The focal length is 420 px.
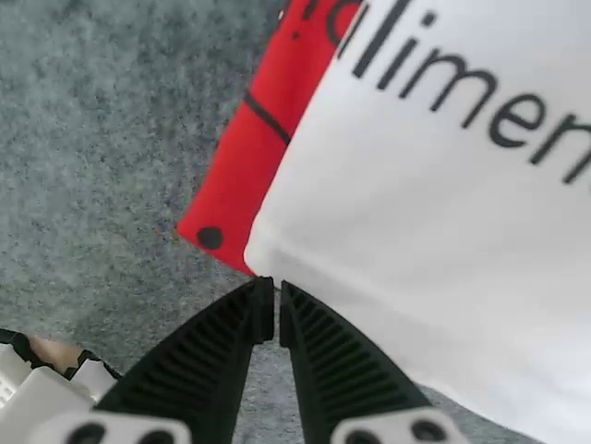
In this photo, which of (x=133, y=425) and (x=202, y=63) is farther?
(x=202, y=63)

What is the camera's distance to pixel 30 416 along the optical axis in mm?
205

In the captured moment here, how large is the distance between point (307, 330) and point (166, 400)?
3.8 cm

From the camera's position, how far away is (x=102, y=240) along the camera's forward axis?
205 mm

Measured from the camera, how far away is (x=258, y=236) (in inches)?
5.44

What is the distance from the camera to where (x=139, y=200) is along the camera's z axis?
0.629 ft

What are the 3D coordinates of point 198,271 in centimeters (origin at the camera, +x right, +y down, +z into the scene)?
(-5.3, 2.5, 20.9)

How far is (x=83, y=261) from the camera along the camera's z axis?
0.700 ft

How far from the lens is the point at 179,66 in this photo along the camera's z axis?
16.0cm

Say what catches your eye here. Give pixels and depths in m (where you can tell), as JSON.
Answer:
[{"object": "folded white shirt", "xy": [443, 232]}, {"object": "red shirt", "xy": [269, 157], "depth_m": 0.127}]

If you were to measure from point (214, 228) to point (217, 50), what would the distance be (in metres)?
0.068

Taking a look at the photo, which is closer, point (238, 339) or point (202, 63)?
point (238, 339)

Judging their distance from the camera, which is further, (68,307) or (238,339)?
(68,307)

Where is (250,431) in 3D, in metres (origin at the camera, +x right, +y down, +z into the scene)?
(-0.035, 0.134, 0.268)

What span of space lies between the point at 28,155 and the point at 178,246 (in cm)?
7.7

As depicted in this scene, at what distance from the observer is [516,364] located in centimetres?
14.7

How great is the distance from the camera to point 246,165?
0.423 feet
